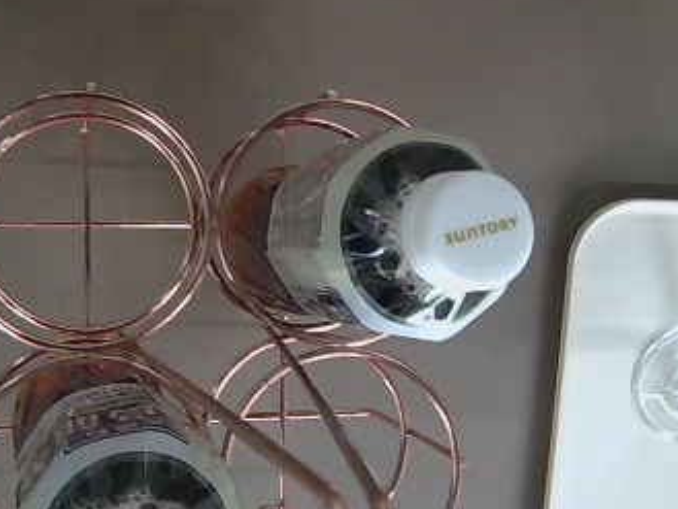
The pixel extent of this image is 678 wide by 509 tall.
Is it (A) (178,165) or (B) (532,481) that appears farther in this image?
(B) (532,481)

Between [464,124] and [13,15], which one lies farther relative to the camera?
[464,124]

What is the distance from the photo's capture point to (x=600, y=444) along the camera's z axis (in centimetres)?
54.7

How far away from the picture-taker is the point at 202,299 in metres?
0.487

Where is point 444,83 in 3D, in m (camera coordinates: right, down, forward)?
(0.053, -0.086, 0.483)

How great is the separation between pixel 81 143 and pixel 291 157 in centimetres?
10.3

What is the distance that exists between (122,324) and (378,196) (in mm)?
225

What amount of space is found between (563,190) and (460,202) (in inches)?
9.93

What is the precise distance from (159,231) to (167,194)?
0.019 meters

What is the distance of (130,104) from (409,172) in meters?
0.211

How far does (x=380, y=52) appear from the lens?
0.474 m

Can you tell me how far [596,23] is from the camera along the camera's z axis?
490 mm

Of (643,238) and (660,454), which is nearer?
(643,238)

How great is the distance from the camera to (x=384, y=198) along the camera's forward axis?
29.0 cm

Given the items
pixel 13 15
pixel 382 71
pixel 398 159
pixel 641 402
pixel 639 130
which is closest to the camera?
pixel 398 159

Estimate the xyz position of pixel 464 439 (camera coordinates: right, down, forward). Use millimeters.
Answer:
(69, 102, 533)

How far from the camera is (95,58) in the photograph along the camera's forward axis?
450 mm

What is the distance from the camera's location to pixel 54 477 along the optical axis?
0.964 feet

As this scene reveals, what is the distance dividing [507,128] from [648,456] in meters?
0.208

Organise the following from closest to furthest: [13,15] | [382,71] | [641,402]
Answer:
1. [13,15]
2. [382,71]
3. [641,402]

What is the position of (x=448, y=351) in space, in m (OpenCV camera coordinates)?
(0.058, 0.052, 0.518)

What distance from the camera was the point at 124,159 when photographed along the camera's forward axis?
0.464 m

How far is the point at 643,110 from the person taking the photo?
50.5cm
